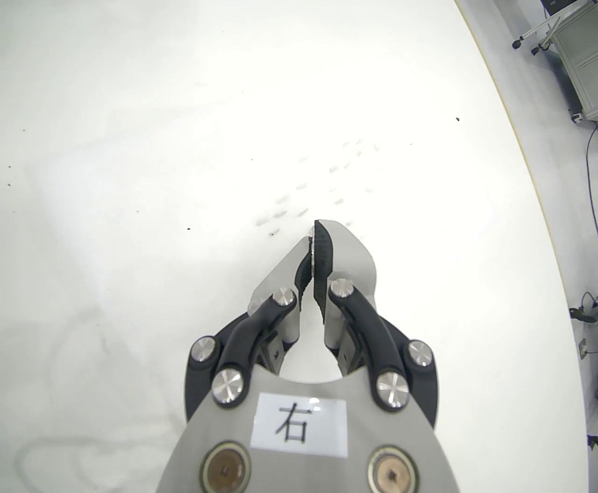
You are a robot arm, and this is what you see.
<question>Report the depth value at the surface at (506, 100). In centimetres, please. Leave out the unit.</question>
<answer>155.3</answer>
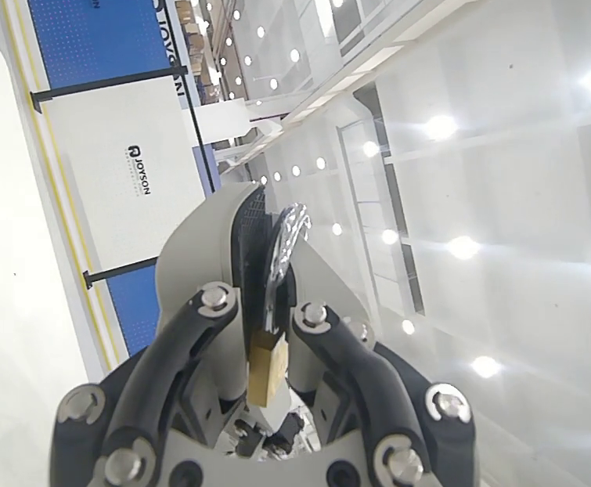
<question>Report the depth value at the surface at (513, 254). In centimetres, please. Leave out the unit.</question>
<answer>468.4</answer>
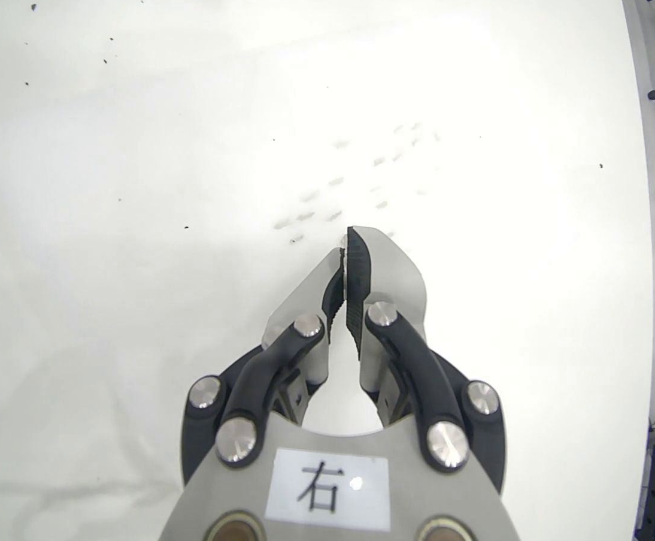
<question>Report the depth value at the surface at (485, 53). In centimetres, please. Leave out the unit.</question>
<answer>54.2</answer>
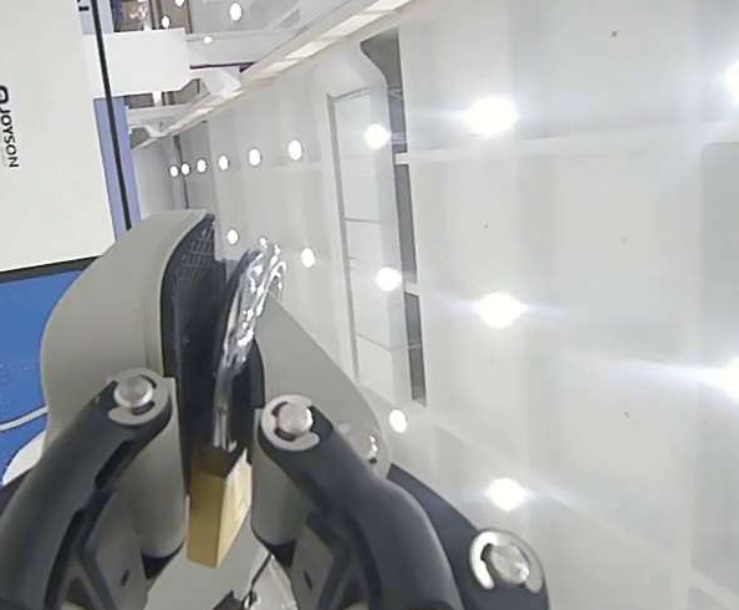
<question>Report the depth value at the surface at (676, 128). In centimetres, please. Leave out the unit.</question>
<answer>429.8</answer>
